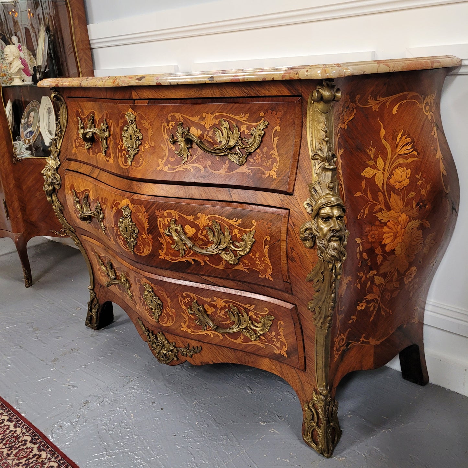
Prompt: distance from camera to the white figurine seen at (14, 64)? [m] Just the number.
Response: 3.01

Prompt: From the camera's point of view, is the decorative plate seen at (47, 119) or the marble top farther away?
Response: decorative plate

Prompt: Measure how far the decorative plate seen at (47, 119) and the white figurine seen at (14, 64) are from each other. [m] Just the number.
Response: 0.28

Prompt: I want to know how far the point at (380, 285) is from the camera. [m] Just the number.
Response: 1.90

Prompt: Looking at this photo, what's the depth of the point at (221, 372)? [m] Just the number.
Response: 2.36

